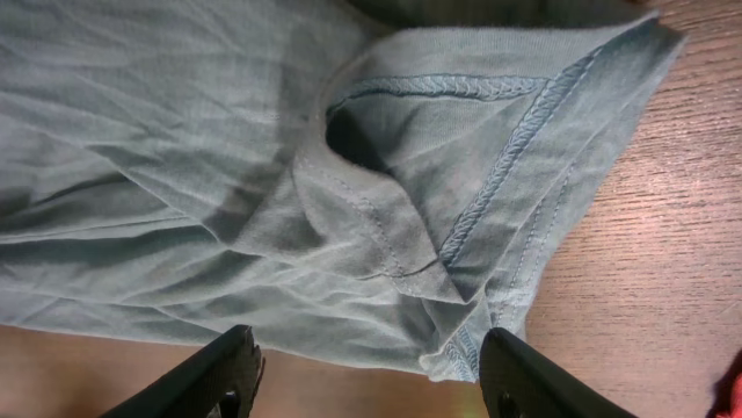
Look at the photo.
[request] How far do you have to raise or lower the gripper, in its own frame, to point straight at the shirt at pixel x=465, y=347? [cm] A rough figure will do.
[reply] 5 down
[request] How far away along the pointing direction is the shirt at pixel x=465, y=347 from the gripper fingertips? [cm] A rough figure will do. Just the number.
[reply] 5
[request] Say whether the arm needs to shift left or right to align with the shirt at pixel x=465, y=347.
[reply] right
